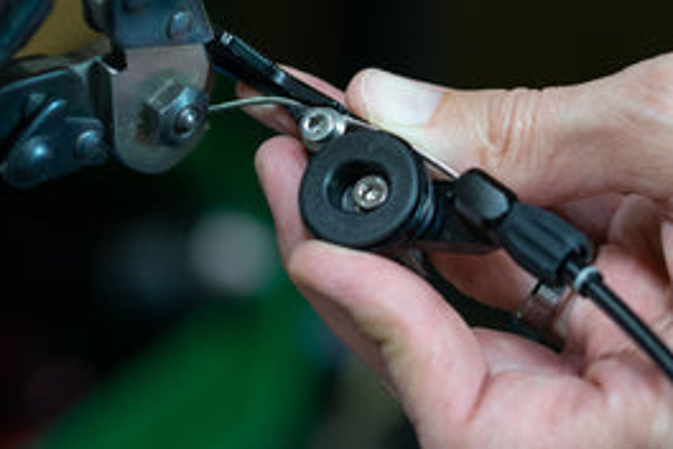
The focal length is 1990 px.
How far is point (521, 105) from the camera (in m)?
0.378
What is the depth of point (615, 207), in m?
0.397
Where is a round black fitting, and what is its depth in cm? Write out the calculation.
Pixel: (368, 192)
Opposite edges: (302, 187), (434, 197)
Apparent span = sqrt((434 - 302)^2 + (197 - 187)^2) = 132 px
Real span: about 2.4 cm
Depth = focal length * real span / apparent span = 1990 * 2.4 / 132 = 36.2 cm
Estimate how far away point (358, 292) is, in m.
0.348
